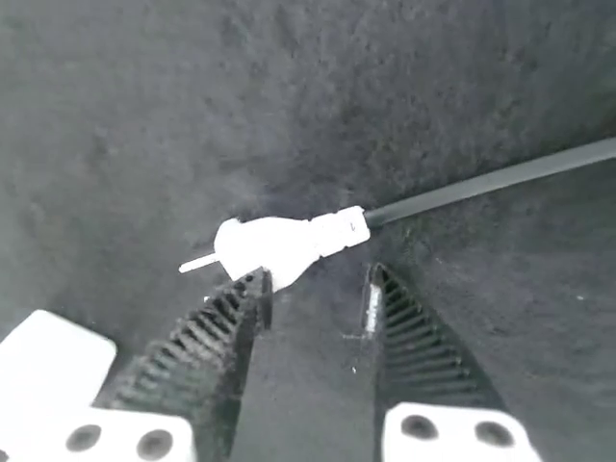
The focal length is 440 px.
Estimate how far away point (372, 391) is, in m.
0.149
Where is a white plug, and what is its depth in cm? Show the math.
Position in the image: (283, 245)
Edges: (271, 216), (278, 289)
Size in the image = √((278 − 271)² + (289 − 216)²) = 73 px
Real size ≈ 2.0 cm
Distance = focal length × real size ÷ size in the image = 440 × 2.0 ÷ 73 = 12.1 cm
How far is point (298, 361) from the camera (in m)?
0.147
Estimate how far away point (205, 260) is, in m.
0.133
